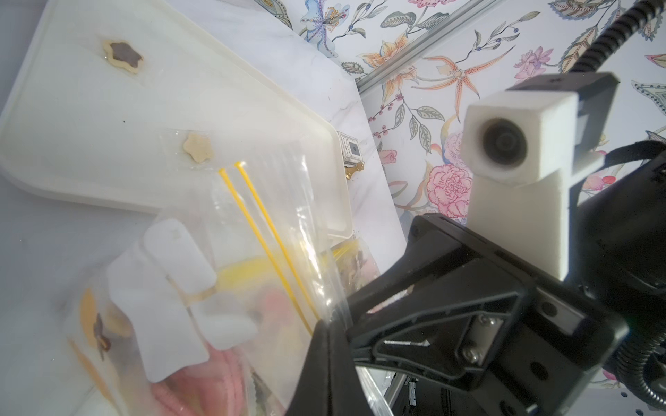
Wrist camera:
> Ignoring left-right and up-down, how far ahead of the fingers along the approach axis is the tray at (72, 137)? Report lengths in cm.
The fingertips would draw even with the tray at (72, 137) after a forward move of 12 centimetres.
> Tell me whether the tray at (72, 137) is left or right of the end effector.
In this image, the tray at (72, 137) sits on the gripper's left.
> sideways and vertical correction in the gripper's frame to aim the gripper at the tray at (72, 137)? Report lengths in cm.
In the gripper frame, pointing the fingers straight at the tray at (72, 137) calls for a shift of 20 centimetres to the left and 5 centimetres up.
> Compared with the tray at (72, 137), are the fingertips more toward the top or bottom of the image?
The fingertips are closer to the bottom edge than the tray at (72, 137).
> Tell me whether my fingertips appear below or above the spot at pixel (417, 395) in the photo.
The fingertips appear above the spot at pixel (417, 395) in the photo.
